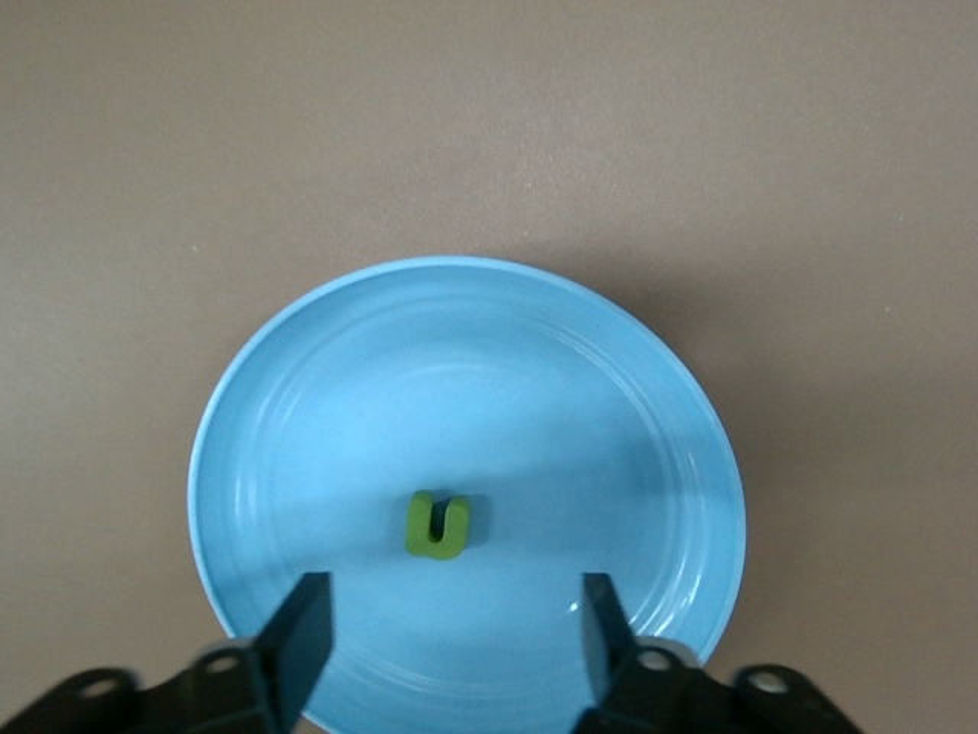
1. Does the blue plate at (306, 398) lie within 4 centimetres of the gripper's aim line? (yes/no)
no
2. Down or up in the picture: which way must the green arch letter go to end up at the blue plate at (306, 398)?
up
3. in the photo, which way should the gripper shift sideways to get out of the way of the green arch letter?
right
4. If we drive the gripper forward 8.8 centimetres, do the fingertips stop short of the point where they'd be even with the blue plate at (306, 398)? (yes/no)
no
